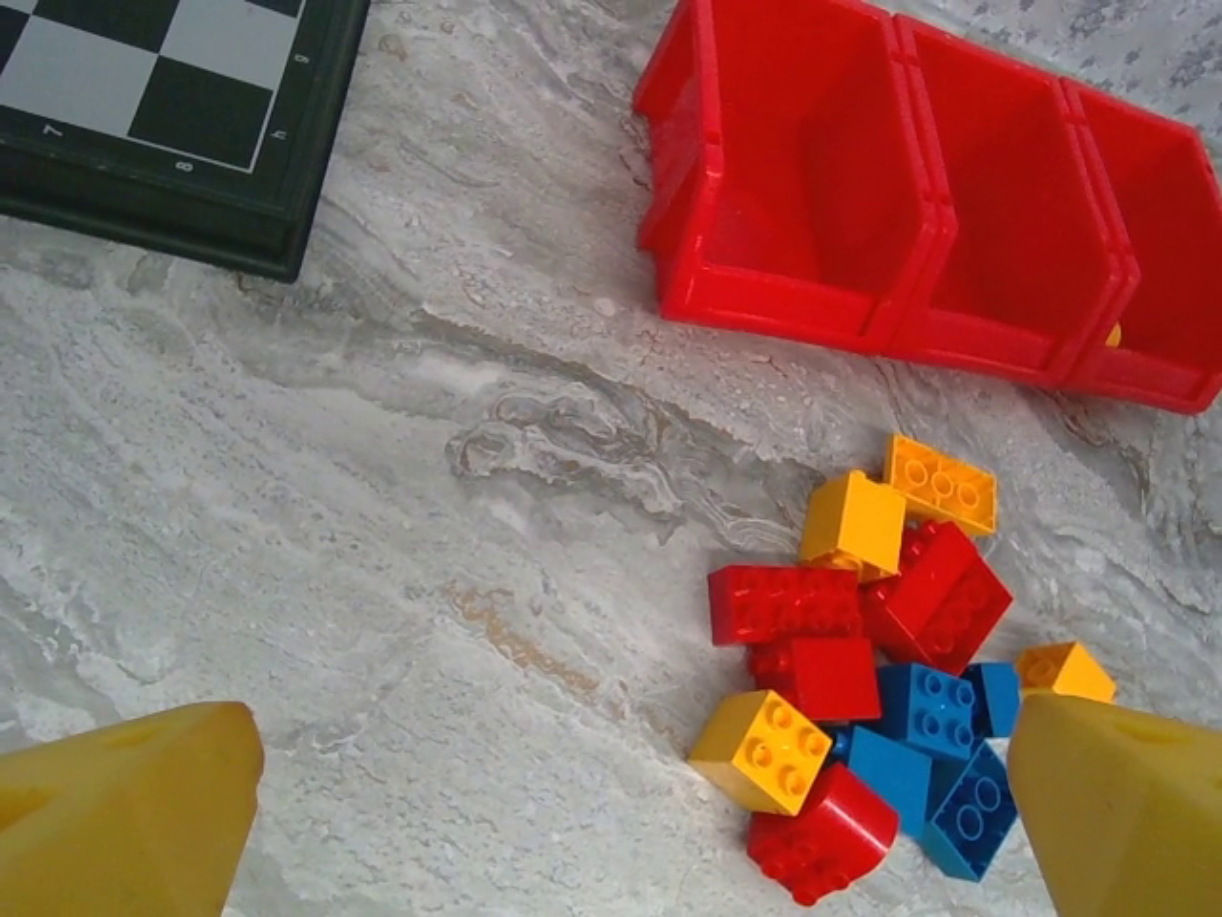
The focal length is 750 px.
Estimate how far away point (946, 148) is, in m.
0.467
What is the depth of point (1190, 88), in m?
0.642
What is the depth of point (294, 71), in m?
0.292
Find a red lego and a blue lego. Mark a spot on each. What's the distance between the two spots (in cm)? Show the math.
Red lego: at (816, 851), depth ≈ 27.0 cm
Blue lego: at (927, 702), depth ≈ 30.3 cm
Difference in the image plane ≈ 6.9 cm
Depth difference = 30.3 - 27.0 = 3.3 cm
Straight-line distance = √(difference in the image plane² + depth difference²) = √(6.9² + 3.3²) = 7.6 cm
